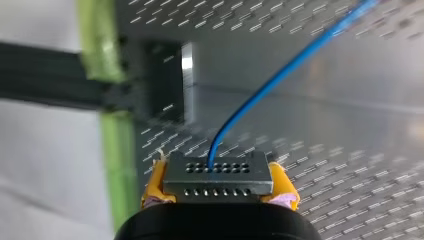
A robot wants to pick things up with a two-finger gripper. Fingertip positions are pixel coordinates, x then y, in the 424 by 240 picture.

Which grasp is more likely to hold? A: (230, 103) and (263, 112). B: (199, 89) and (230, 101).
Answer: A

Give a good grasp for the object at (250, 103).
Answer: [[238, 93], [258, 115]]

